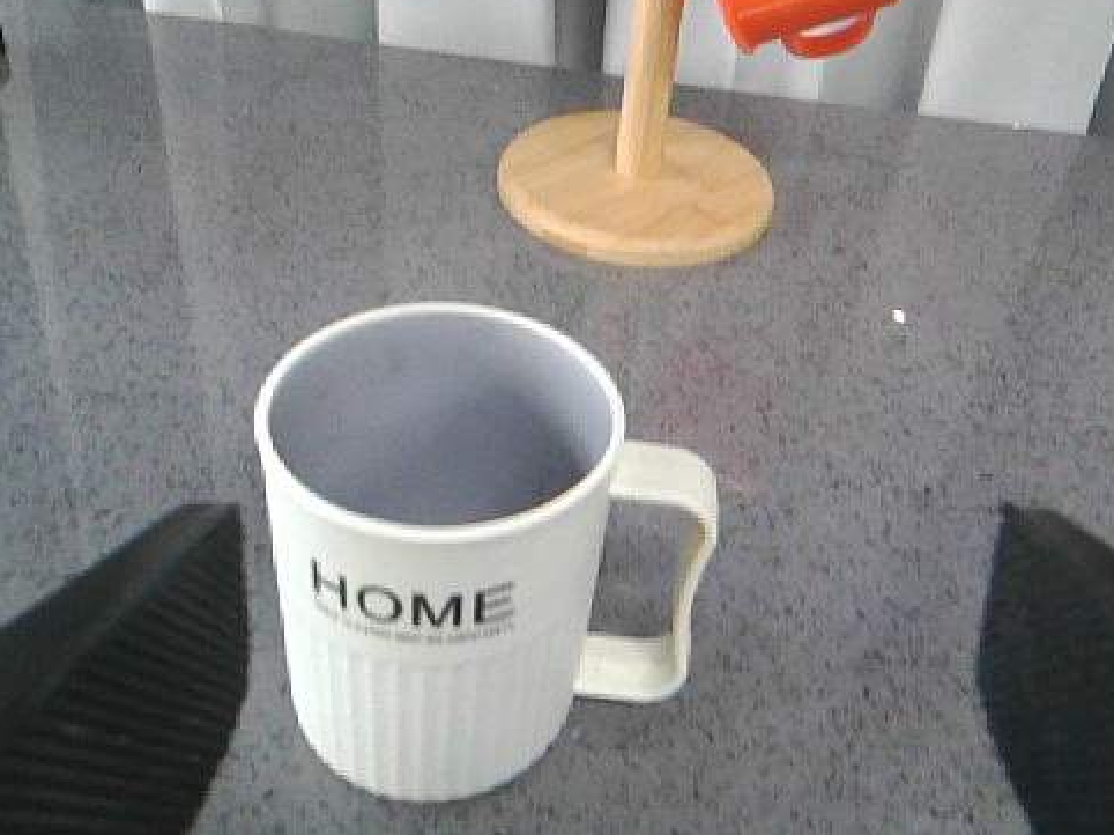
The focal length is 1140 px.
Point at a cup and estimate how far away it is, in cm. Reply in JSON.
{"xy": [451, 535], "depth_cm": 22.7}
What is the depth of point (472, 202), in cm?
52.0
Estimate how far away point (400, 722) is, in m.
0.26
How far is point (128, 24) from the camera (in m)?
0.64
